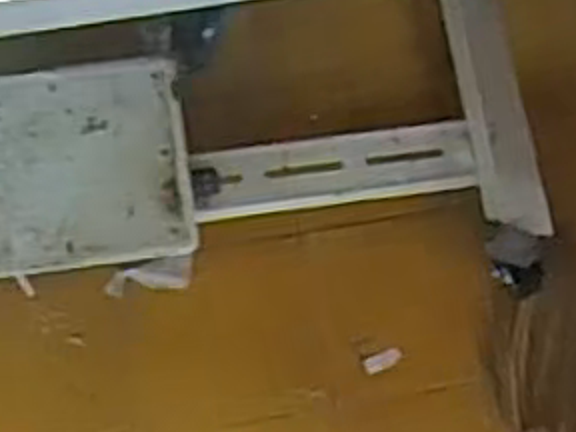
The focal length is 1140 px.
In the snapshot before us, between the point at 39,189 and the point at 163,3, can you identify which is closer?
the point at 163,3

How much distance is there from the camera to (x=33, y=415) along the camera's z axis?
1.210 meters

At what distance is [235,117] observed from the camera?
128.8 centimetres

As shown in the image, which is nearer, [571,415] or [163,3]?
[163,3]

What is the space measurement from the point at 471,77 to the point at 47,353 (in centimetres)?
54.3

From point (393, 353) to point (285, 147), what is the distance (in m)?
0.250

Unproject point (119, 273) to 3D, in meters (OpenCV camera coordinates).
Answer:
(-0.184, 0.062, 1.236)

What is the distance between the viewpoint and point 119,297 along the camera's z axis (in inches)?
48.64

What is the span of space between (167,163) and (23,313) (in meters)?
0.228

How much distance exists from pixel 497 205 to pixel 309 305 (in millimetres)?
227

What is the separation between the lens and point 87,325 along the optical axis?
1.228 m

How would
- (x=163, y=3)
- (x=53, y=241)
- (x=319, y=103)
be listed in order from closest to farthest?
(x=163, y=3)
(x=53, y=241)
(x=319, y=103)

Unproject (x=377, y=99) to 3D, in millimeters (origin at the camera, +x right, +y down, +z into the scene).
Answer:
(101, -133, 1298)

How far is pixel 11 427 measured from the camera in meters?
1.204

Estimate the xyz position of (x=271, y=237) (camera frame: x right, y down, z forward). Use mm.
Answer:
(-19, 23, 1246)

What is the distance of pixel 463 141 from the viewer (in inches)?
49.01

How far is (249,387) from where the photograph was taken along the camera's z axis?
4.081 feet

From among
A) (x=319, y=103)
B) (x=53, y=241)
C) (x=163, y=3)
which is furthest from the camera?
(x=319, y=103)

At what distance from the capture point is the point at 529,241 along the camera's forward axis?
1191 millimetres

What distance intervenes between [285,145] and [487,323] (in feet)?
0.942

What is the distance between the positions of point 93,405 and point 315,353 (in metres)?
0.247

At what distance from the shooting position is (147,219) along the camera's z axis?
45.42 inches
